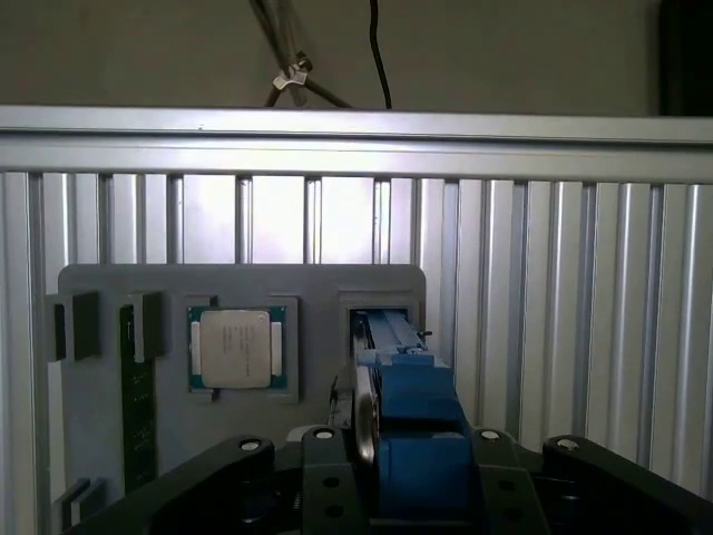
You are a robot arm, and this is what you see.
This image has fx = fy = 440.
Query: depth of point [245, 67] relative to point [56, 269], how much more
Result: Approximately 79.8 centimetres.
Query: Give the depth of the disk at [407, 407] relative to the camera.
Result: 11.0 centimetres or so.
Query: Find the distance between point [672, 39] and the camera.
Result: About 102.1 centimetres.
